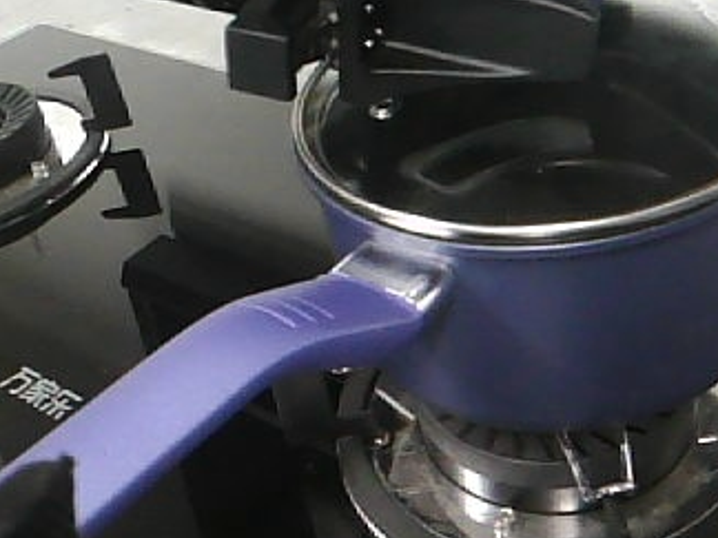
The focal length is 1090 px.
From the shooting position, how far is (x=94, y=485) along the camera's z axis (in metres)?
0.226

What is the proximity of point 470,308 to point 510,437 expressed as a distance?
8.6 centimetres

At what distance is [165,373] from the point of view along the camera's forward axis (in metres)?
0.253

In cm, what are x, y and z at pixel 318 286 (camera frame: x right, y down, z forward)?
(-1.2, 0.5, 31.3)

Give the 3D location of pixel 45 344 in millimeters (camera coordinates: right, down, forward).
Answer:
(-153, 37, 546)

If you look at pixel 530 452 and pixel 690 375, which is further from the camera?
pixel 530 452

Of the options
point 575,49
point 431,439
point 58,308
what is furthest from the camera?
point 58,308

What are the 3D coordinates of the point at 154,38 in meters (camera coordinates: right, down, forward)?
(-0.153, -0.173, 0.824)

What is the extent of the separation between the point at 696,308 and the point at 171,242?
0.338 meters

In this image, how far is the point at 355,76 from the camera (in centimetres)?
29.7

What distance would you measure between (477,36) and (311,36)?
49 millimetres

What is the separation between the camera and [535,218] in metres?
0.310

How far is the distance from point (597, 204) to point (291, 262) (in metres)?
0.278

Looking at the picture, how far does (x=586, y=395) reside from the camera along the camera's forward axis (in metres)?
0.344

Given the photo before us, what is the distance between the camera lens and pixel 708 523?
0.388 metres

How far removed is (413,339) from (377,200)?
0.044 meters

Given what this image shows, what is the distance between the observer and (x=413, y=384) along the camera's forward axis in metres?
0.366

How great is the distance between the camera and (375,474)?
17.08 inches

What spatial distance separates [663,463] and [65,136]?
17.55 inches

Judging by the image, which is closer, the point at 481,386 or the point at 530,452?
the point at 481,386

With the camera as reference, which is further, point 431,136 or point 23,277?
point 23,277

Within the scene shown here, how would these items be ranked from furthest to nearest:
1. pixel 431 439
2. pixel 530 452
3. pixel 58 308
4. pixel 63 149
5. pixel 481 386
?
pixel 63 149 > pixel 58 308 > pixel 431 439 > pixel 530 452 > pixel 481 386

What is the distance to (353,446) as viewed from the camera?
1.464 ft
